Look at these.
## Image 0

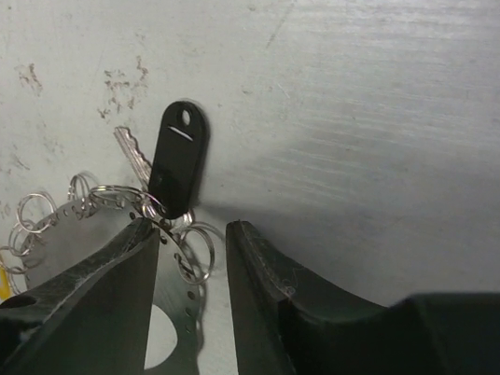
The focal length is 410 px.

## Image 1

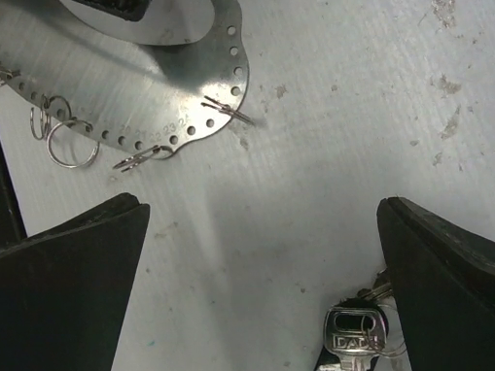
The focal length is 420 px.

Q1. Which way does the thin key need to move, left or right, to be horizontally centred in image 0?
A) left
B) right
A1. B

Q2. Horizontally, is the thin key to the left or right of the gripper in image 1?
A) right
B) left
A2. A

